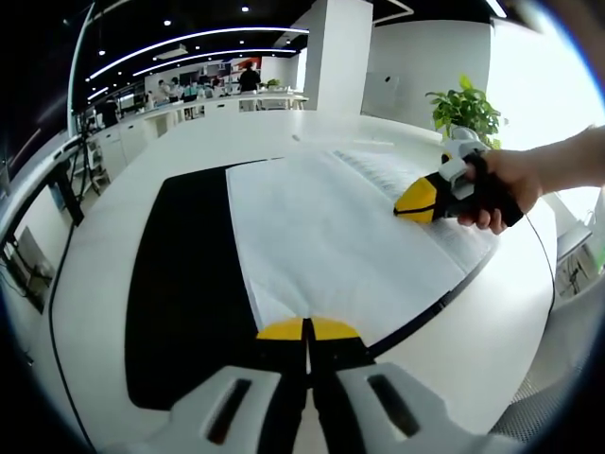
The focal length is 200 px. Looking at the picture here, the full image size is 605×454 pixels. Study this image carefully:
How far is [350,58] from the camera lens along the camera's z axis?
201.9cm

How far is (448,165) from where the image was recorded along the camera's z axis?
0.172 metres

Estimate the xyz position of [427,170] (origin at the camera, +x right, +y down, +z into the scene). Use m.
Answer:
(0.276, -0.128, 0.377)

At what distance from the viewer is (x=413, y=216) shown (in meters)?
0.199

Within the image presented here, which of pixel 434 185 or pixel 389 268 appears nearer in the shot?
pixel 389 268

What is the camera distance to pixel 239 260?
15.8 centimetres

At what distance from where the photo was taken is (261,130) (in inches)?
20.27

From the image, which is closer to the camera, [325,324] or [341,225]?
[325,324]

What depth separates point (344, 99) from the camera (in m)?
2.490

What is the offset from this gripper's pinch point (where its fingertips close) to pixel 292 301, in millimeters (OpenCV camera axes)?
(-12, -7, 17)

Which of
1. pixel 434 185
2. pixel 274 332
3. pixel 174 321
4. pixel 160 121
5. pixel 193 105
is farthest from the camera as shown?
pixel 160 121

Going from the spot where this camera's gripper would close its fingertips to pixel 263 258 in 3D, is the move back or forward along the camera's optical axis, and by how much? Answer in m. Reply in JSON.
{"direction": "forward", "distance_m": 0.045}

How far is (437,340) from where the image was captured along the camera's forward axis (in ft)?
0.354

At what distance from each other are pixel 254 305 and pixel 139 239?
158 millimetres

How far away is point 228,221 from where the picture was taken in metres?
0.196

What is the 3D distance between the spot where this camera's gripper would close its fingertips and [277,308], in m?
0.026

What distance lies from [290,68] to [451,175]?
7.647m

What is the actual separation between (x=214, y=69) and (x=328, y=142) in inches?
197.98

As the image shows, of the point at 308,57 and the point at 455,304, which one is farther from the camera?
the point at 308,57

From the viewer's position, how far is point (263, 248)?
16.9 centimetres

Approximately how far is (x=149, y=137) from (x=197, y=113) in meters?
2.889

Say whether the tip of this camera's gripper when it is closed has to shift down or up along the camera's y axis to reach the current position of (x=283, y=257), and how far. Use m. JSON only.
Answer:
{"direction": "up", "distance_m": 0.034}

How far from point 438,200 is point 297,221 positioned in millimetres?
154

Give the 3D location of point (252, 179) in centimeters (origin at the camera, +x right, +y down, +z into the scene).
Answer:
(-7.3, -6.7, 26.6)

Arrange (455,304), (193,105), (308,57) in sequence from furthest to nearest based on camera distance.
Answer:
(308,57), (193,105), (455,304)

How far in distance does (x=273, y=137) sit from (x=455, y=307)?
0.480 metres

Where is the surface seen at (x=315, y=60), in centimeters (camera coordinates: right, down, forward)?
(13.9, -237.1, 209.2)
